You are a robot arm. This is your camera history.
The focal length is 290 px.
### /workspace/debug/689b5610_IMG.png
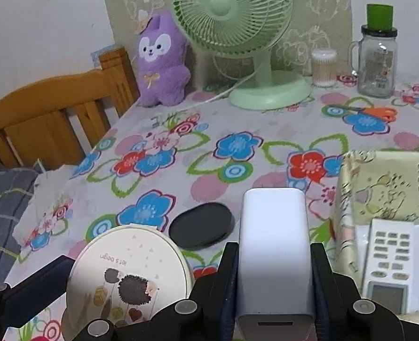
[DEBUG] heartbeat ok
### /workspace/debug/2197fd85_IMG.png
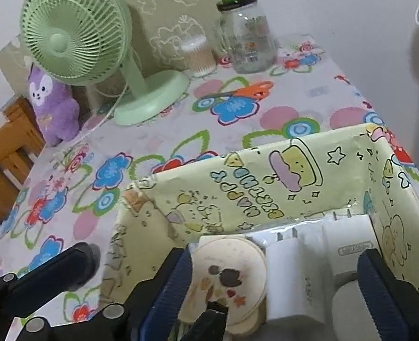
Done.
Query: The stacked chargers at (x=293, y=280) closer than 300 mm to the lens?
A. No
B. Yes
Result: B
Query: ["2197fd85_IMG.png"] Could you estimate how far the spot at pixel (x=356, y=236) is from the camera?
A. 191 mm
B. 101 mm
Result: A
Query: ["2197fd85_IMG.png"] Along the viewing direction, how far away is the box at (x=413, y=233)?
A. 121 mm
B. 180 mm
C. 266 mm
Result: A
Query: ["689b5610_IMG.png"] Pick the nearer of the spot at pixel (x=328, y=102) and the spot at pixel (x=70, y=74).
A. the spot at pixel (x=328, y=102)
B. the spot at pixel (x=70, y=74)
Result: A
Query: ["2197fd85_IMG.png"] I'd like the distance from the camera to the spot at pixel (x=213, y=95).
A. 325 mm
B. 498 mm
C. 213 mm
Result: B
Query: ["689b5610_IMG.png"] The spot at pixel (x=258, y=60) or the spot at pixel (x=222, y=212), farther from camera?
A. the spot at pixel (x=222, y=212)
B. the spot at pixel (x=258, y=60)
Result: B
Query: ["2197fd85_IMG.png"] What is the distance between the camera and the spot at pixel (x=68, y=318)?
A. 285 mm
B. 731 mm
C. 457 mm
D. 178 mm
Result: A
